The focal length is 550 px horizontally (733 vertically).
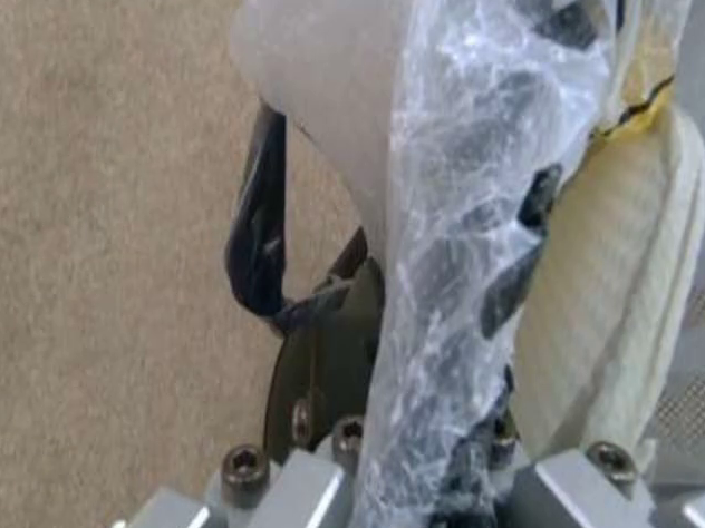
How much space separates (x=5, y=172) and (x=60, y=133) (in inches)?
1.70

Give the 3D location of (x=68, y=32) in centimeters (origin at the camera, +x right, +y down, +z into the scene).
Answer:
(-22.3, -13.6, 42.6)

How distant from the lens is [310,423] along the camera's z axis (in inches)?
5.04

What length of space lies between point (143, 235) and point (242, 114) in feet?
0.38

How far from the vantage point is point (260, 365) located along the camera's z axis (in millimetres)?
398

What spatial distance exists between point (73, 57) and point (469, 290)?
0.43 meters

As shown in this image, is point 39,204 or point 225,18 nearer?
point 39,204

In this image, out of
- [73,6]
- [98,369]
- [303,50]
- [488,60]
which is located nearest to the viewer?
[488,60]

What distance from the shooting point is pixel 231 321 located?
1.313 feet

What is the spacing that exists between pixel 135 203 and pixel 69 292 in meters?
0.07

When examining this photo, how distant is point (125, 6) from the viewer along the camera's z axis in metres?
0.45

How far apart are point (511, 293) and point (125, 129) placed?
388mm

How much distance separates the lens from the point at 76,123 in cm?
40.1

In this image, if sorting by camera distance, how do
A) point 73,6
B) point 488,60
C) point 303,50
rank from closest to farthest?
point 488,60
point 303,50
point 73,6

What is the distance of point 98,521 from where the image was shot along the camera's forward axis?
333mm

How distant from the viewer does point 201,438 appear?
0.37 metres

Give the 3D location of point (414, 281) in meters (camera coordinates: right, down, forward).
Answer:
(0.010, 0.002, 0.086)

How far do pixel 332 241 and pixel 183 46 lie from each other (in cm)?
17.3

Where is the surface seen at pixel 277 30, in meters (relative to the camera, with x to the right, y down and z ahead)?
(-0.018, -0.043, 0.135)

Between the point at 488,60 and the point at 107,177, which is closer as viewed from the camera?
the point at 488,60

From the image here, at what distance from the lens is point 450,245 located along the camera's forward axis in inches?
3.33

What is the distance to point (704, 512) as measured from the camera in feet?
0.26

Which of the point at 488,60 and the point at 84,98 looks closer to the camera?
the point at 488,60
